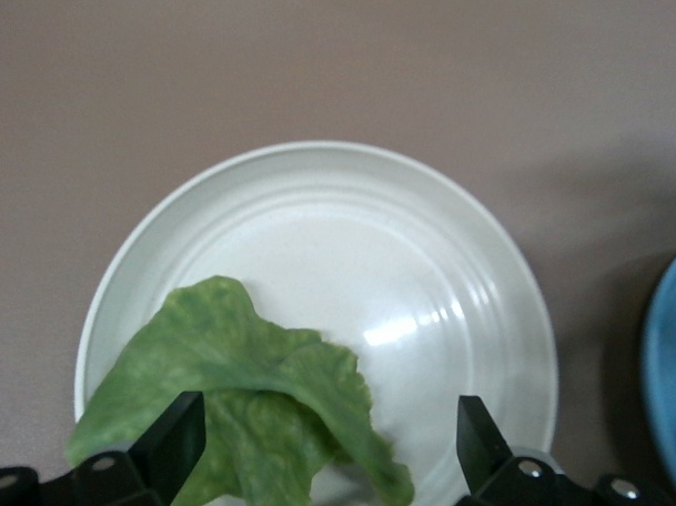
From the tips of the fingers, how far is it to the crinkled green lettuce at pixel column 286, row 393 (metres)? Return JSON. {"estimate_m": 0.02}
